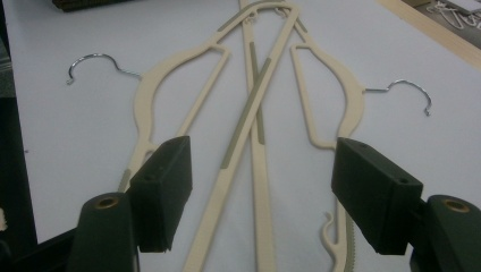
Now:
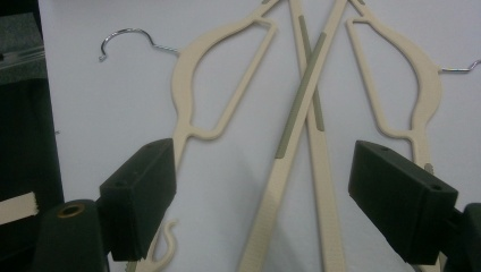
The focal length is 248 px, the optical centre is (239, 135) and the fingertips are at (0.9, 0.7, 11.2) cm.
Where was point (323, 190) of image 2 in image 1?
[260, 195]
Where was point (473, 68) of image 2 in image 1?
[390, 88]
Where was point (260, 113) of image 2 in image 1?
[210, 130]
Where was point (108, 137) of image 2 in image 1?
[75, 155]
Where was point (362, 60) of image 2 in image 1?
[301, 81]
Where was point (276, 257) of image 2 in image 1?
[218, 251]
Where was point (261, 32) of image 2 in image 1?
[216, 57]
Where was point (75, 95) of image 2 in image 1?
[43, 116]
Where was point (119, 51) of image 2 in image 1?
[86, 75]
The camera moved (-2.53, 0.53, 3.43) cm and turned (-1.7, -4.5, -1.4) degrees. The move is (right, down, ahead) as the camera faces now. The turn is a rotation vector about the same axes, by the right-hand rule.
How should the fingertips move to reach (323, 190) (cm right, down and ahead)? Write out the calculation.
Match in image 1: (260, 195)
Lens distortion: small
Without the rotation = (260, 195) rotated by (1.7, 4.5, 1.4) degrees = (278, 189)
Parallax in x = 278 − 323 = -45 px
Pixels from centre = 278 − 239 = 39 px
Depth = (focal length × move right − pixels from centre × move ahead) ÷ parallax = (248 × (-2.53) − 39 × 3.43) ÷ (-45) = (-627.44 − 133.77) ÷ (-45) = -761.21 ÷ (-45) = 16.9 cm
Right of the camera = (x − centre x) × depth ÷ focal length = (323 − 239) × 16.9 ÷ 248 = 5.7 cm
Down from the camera = (y − centre y) × depth ÷ focal length = (190 − 135) × 16.9 ÷ 248 = 3.7 cm
From the fingertips = (right, down, depth) − fingertips = (5.7, 3.7, 16.9) − (0.9, 0.7, 11.2) = (4.8, 3.0, 5.7) cm
Would the fingertips close on that exact spot? no
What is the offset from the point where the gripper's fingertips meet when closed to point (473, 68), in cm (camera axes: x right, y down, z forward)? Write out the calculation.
Match in image 1: (390, 88)
Lens distortion: small
Without the rotation = (390, 88) rotated by (1.7, 4.5, 1.4) degrees = (420, 82)
Parallax in x = 420 − 473 = -53 px
Pixels from centre = 420 − 239 = 181 px
Depth = (focal length × move right − pixels from centre × move ahead) ÷ parallax = (248 × (-2.53) − 181 × 3.43) ÷ (-53) = (-627.44 − 620.83) ÷ (-53) = -1248.27 ÷ (-53) = 23.6 cm
Right of the camera ≈ 22.5 cm
Down from the camera ≈ -6.5 cm
From the fingertips = (right, down, depth) − fingertips = (22.5, -6.5, 23.6) − (0.9, 0.7, 11.2) = (21.6, -7.2, 12.4) cm
Would the fingertips close on that exact spot? no
